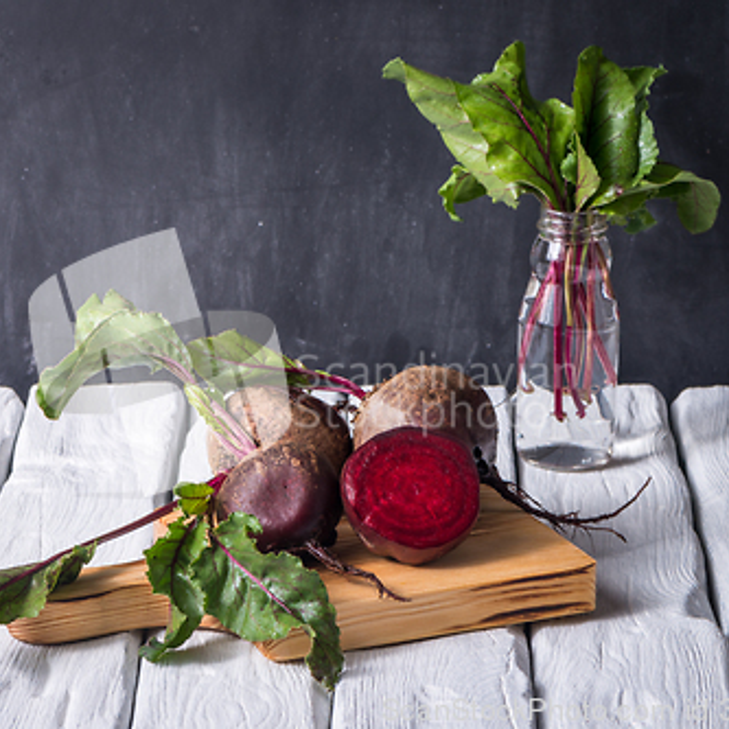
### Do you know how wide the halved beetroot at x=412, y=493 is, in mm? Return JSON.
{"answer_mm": 72}

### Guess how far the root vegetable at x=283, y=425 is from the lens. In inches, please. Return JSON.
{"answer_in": 35.2}

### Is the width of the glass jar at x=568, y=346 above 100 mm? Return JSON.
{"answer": false}

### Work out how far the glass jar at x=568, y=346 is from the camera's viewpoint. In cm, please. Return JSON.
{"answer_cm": 93.8}

